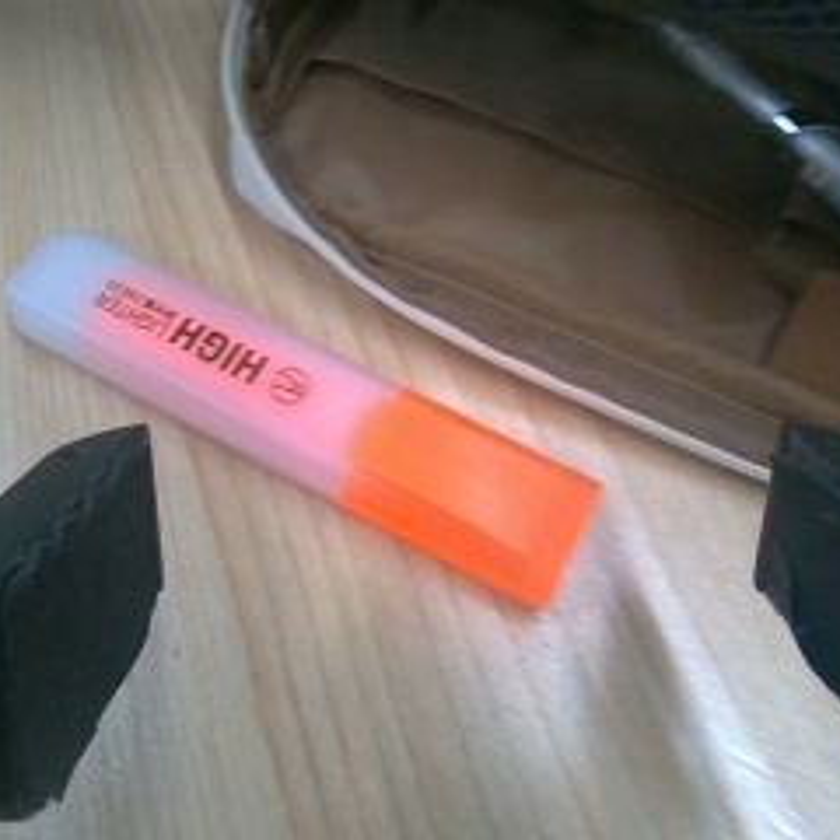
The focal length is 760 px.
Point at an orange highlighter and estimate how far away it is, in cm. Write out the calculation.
Location: (484, 502)
Edges: (268, 462), (324, 350)
Size in pixels = √((324 - 268)² + (462 - 350)²) = 125 px
True size ≈ 2.3 cm
Distance from the camera = focal length · true size / size in pixels = 760 · 2.3 / 125 = 14.0 cm
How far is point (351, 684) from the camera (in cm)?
12.8
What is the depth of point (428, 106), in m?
0.169
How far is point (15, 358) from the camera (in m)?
0.157
